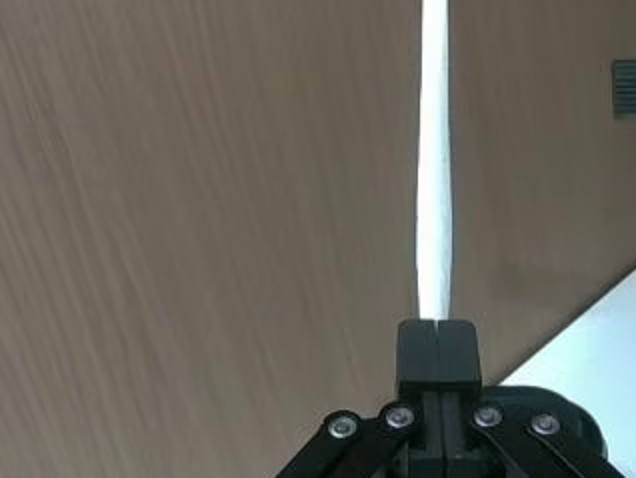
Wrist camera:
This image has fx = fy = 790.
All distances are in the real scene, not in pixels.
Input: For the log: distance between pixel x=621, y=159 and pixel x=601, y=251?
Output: Approximately 0.085 m.
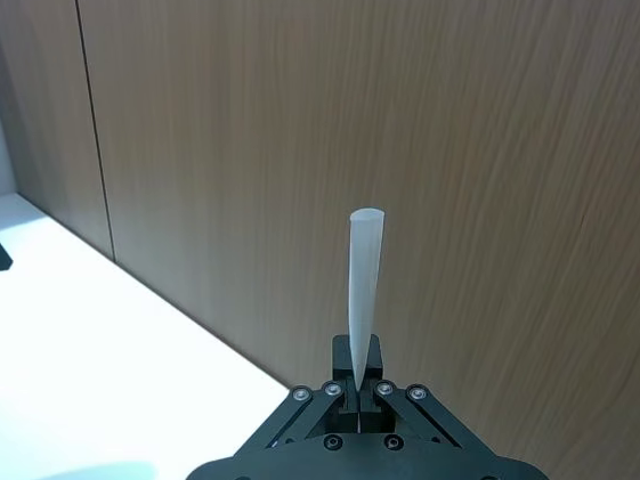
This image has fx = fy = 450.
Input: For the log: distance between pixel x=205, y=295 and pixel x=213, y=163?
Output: Approximately 0.179 m.
